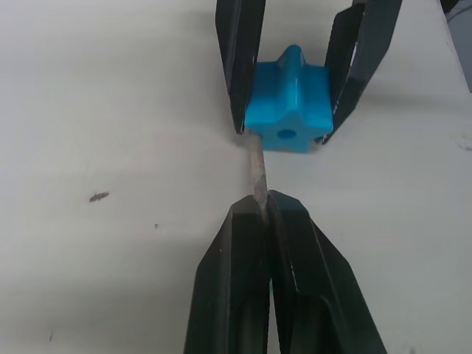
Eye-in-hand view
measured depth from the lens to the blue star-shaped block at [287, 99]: 0.10 m
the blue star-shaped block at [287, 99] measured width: 0.03 m
